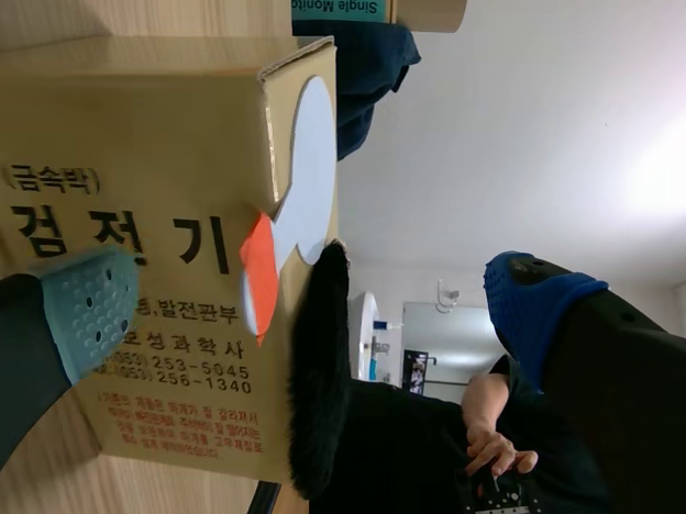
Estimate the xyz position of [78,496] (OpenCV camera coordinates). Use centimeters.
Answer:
(-12.6, 11.5, 20.6)

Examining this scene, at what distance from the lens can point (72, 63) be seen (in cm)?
13.2

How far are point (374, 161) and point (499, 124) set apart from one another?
0.482m

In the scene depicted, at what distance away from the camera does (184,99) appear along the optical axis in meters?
0.112

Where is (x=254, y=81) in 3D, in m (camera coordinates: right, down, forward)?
(-0.023, -0.045, 0.110)

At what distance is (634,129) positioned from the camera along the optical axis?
1.268 m

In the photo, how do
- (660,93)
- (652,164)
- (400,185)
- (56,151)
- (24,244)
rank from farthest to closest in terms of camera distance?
(400,185), (652,164), (660,93), (24,244), (56,151)

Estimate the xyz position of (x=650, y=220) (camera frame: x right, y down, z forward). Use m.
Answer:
(1.272, -0.153, 1.734)

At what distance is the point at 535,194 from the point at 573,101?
1.744 feet

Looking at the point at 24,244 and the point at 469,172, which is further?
the point at 469,172

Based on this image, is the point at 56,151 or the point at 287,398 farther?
the point at 287,398

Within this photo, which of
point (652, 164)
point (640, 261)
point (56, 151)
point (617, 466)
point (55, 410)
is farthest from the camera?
point (640, 261)

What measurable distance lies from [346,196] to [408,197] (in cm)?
27.0

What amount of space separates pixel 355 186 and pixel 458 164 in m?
0.450

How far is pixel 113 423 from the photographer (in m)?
0.195

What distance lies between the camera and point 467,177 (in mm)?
1655

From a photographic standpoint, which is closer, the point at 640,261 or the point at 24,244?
the point at 24,244

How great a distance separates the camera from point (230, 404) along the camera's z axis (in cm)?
17.2

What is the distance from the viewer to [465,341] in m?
2.645

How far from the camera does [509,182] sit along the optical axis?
5.395 ft

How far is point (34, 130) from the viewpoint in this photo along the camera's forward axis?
4.94 inches
